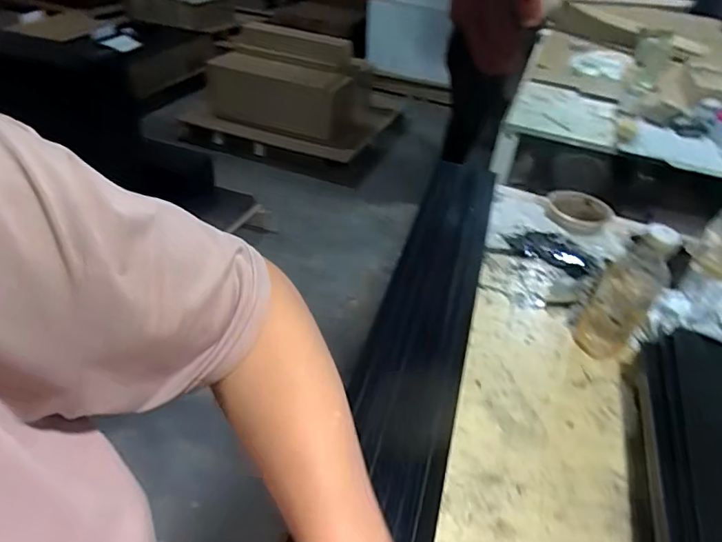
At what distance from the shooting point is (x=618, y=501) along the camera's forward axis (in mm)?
602

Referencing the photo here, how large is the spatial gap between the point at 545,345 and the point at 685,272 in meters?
0.346

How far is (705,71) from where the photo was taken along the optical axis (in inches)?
76.96

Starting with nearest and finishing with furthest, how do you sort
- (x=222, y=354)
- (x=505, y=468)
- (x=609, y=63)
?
(x=222, y=354)
(x=505, y=468)
(x=609, y=63)

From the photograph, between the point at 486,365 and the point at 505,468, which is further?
the point at 486,365

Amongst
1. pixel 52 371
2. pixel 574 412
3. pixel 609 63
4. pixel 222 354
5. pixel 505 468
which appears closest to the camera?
pixel 52 371

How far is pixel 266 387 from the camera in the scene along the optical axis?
0.985 feet

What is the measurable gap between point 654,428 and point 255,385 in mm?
575

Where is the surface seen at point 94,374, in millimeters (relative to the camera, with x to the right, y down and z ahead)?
(-122, 47, 243)

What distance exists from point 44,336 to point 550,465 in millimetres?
583

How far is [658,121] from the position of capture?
1.580 meters

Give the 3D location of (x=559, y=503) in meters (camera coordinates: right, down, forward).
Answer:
(0.221, 0.258, 0.591)

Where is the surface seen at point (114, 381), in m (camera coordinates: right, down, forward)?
(-0.119, 0.053, 0.256)

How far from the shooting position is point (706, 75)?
1.945 metres

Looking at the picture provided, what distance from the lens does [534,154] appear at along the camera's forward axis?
5.309ft

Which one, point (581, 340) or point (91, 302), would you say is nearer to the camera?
point (91, 302)

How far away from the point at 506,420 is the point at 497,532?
152mm

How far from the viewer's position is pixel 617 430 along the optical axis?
0.683 m

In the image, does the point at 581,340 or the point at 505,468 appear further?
the point at 581,340

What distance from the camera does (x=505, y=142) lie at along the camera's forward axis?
5.074 feet

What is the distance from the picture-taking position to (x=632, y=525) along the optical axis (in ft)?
1.912

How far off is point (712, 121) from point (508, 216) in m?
0.827

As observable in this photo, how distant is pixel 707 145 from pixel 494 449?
124.6cm
